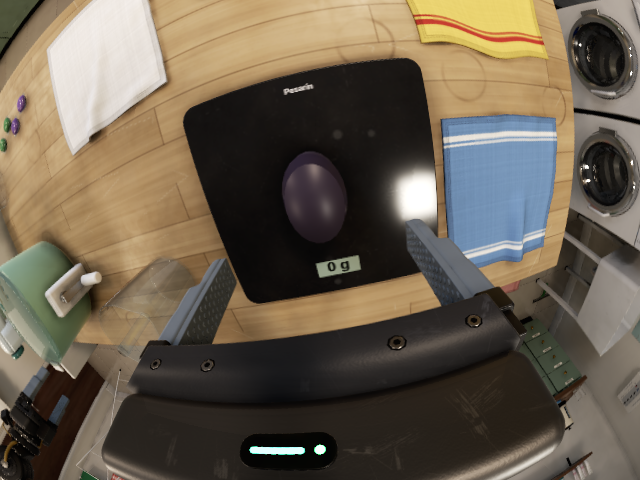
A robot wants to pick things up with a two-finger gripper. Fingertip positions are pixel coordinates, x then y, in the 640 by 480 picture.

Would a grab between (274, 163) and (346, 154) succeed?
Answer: No

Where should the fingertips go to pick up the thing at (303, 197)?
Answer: [[276, 197], [353, 194]]

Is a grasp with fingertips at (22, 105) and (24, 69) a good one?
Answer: No

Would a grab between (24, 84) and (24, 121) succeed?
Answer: Yes

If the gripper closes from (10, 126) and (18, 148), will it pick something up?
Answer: No

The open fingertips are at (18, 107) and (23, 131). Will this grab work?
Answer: No

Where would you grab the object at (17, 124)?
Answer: [[17, 114], [17, 139]]

